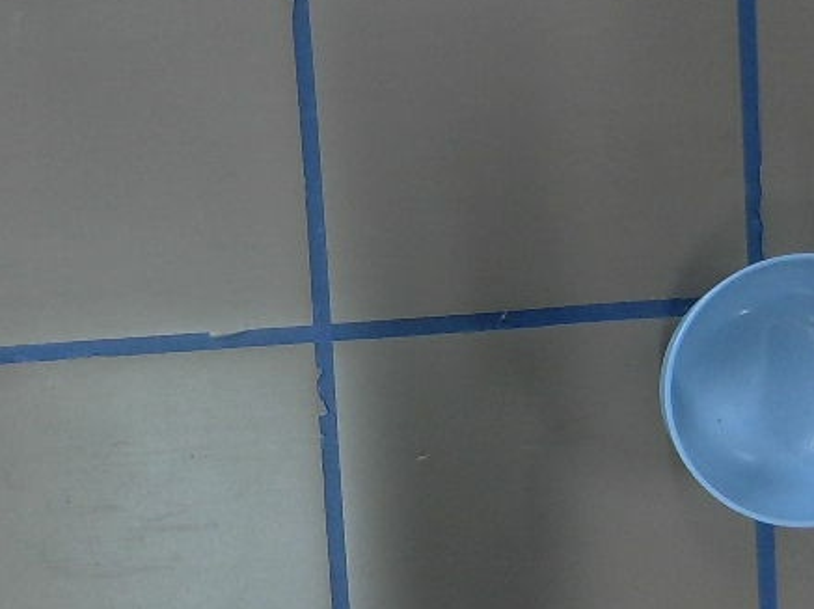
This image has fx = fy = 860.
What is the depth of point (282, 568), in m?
0.492
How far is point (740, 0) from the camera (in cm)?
46.7
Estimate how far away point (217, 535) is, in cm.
49.2
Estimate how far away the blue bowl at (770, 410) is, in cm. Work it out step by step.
Actual span: about 13.2 cm
Edge pixels: (782, 524), (785, 257)
Span in the image = sqrt((785 - 782)^2 + (524 - 257)^2) = 267 px
Distance = focal length * actual span / span in the image = 860 * 13.2 / 267 = 42.5 cm
